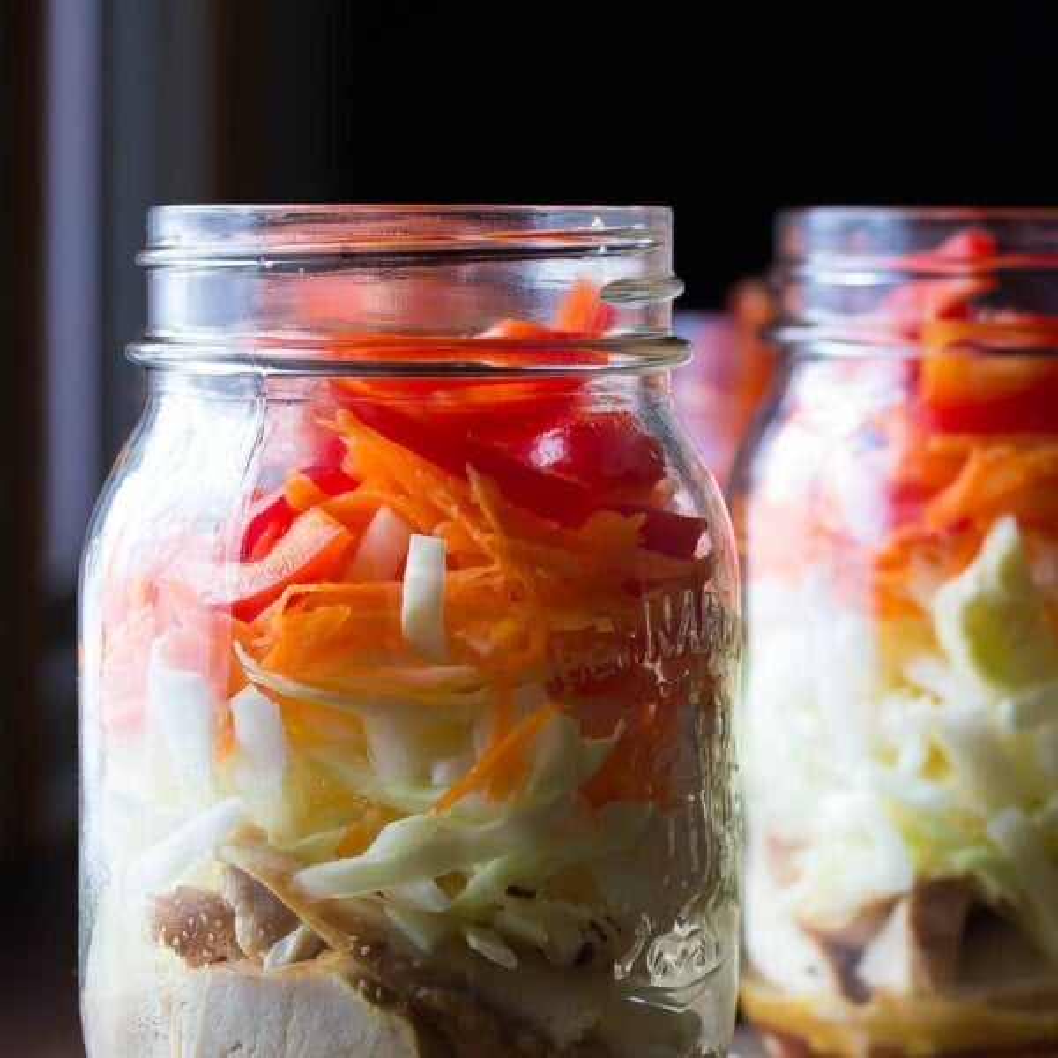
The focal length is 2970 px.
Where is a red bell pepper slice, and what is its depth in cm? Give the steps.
Pixel: (485, 462)
Edges: (350, 406), (591, 512)
Apparent size = √((591 - 350)² + (512 - 406)²) = 263 px
True size ≈ 3.3 cm
Distance from the camera = focal length · true size / apparent size = 2970 · 3.3 / 263 = 37.3 cm
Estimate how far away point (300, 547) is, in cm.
37.3
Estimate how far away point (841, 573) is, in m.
0.48
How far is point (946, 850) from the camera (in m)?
0.47
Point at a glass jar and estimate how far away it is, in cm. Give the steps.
Pixel: (406, 649)
Edges: (406, 1051), (413, 205)
Apparent size = √((413 - 406)² + (1051 - 205)²) = 846 px
True size ≈ 10.8 cm
Distance from the camera = focal length · true size / apparent size = 2970 · 10.8 / 846 = 37.9 cm
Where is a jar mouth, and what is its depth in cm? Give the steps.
Pixel: (417, 357)
Edges: (131, 357), (692, 351)
Apparent size = √((692 - 131)² + (357 - 351)²) = 561 px
True size ≈ 7.2 cm
Distance from the camera = focal length · true size / apparent size = 2970 · 7.2 / 561 = 38.1 cm
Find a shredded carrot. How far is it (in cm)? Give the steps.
Pixel: (499, 760)
Edges: (432, 810), (558, 707)
Apparent size = √((558 - 432)² + (810 - 707)²) = 163 px
True size ≈ 2.0 cm
Distance from the camera = focal length · true size / apparent size = 2970 · 2.0 / 163 = 36.4 cm
